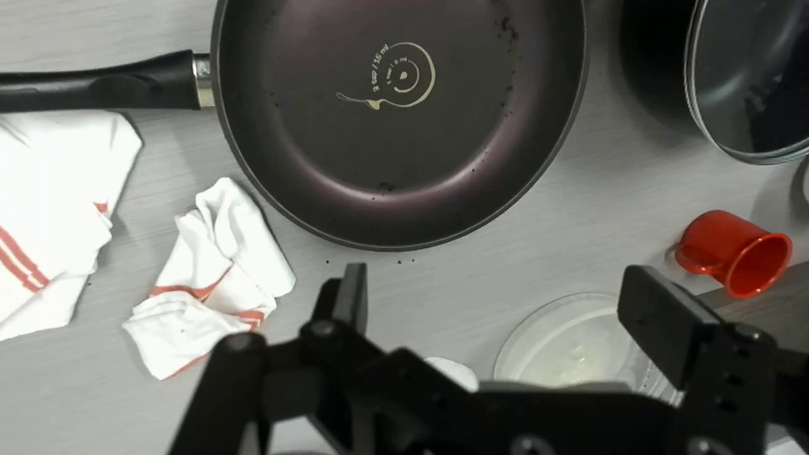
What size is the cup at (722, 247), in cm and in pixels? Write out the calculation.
Physical size ≈ 12.8 cm
Opposite edges: (686, 229), (780, 276)
Apparent size = √((780 - 686)² + (276 - 229)²) = 105 px
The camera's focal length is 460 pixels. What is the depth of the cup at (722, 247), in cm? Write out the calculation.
Depth = focal length × physical size / apparent size = 460 × 12.8 / 105 = 56.1 cm
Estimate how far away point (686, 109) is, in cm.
42.6
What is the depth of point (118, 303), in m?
0.45
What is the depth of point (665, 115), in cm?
48.3
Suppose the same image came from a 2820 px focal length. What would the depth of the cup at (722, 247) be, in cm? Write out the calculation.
Depth = focal length × physical size / apparent size = 2820 × 12.8 / 105 = 343.8 cm
